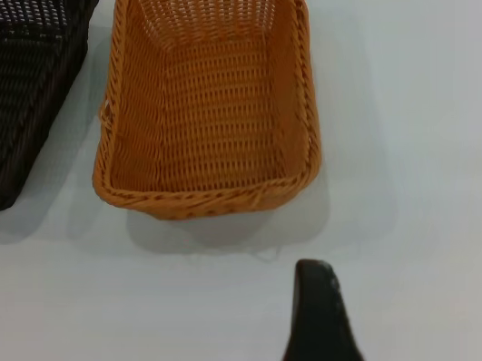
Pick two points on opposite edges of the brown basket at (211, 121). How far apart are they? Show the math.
Real size ≈ 18.8 cm
Edge pixels: (106, 90), (312, 83)
Size in the image = √((312 − 106)² + (90 − 83)²) = 206 px
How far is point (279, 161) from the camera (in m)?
0.53
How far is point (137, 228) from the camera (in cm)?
53.1
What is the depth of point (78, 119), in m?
0.61
